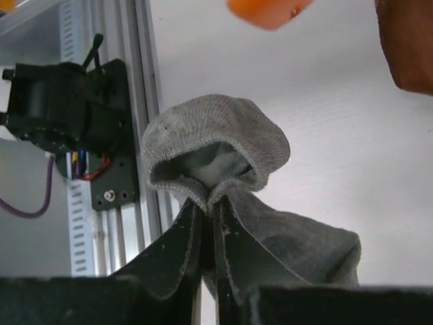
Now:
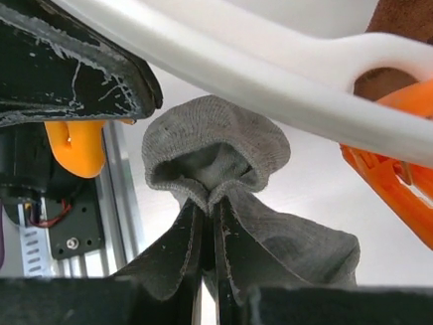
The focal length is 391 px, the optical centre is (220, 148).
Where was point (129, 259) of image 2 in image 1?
[160, 214]
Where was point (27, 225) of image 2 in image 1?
[73, 177]
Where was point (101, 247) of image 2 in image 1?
[136, 201]
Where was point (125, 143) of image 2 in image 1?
[163, 101]
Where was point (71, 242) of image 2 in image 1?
[108, 194]
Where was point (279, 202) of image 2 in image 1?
[312, 161]
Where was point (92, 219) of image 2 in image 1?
[129, 173]
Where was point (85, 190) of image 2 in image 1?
[124, 145]
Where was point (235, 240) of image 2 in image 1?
on the gripper
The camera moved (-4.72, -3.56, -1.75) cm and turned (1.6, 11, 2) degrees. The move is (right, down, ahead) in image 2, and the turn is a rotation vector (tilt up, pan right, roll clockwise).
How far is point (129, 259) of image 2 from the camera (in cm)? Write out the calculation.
In image 1: (160, 214)
Lens distortion: small
Corrected for the turn = (160, 214) rotated by (-1.6, -11, -2) degrees = (82, 232)
Parallax in x = 82 − 129 = -47 px
Pixels from centre = 82 − 220 = -138 px
Depth = (focal length × move right − pixels from centre × move ahead) / parallax = (391 × (-4.72) − (-138) × (-1.75)) / (-47) = (-1845.52 − 241.5) / (-47) = -2087.02 / (-47) = 44.4 cm
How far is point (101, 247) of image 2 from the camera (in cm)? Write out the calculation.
In image 1: (136, 201)
Lens distortion: small
Corrected for the turn = (136, 201) rotated by (-1.6, -11, -2) degrees = (55, 220)
Parallax in x = 55 − 101 = -46 px
Pixels from centre = 55 − 220 = -165 px
Depth = (focal length × move right − pixels from centre × move ahead) / parallax = (391 × (-4.72) − (-165) × (-1.75)) / (-46) = (-1845.52 − 288.75) / (-46) = -2134.27 / (-46) = 46.4 cm
